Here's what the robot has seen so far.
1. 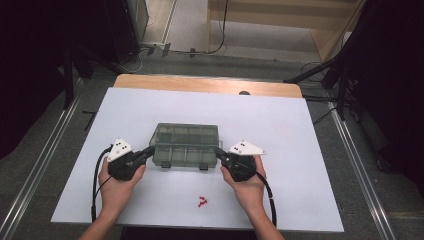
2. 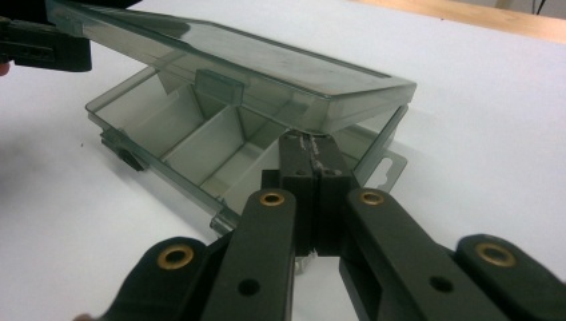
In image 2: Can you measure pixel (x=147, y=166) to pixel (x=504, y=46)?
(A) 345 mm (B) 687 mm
(A) 345 mm
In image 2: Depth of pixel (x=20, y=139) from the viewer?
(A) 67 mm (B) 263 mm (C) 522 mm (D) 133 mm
(B) 263 mm
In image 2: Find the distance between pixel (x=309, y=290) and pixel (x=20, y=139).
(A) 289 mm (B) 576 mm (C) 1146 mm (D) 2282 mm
(A) 289 mm
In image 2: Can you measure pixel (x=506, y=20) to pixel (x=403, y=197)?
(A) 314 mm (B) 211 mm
(A) 314 mm
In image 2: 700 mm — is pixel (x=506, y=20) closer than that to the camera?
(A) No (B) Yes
(B) Yes
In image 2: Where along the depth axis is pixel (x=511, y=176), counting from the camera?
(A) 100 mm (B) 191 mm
(B) 191 mm
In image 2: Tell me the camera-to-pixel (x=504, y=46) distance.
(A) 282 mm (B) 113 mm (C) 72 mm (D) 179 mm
(A) 282 mm
